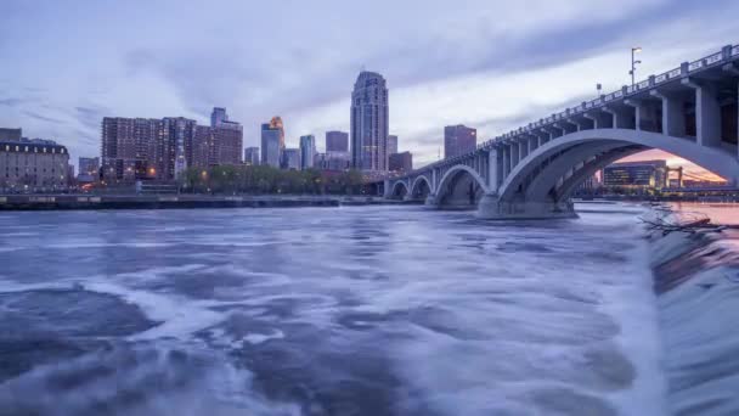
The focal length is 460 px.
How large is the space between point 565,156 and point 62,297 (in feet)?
161

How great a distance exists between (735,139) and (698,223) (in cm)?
592

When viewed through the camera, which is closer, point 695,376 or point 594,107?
point 695,376

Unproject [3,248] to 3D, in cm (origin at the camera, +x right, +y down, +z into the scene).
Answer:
(-2184, 243, 2747)

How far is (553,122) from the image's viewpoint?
46.5m

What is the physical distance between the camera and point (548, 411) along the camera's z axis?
22.3 feet

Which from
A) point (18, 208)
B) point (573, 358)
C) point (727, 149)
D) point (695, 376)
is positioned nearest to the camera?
point (695, 376)

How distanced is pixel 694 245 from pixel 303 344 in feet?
60.9

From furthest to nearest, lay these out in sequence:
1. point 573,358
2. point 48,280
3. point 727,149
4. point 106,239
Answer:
point 106,239 → point 727,149 → point 48,280 → point 573,358

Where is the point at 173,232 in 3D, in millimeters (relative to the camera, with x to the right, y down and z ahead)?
(-16837, 2137, 39531)

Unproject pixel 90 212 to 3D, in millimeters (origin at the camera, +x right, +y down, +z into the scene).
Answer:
(-46339, 707, 76562)

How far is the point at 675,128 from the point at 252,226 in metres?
37.8

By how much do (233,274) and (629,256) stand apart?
66.2 feet

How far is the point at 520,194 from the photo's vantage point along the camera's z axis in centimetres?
6097

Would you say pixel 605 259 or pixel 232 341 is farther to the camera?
pixel 605 259

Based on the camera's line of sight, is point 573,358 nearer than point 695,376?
No

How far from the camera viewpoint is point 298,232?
1593 inches

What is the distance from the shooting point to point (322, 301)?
1383 centimetres

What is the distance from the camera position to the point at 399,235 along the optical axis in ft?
126

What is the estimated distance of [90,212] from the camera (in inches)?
3014

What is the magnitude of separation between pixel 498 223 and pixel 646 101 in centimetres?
2348

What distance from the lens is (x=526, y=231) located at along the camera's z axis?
42.7 m

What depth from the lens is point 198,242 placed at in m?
31.6
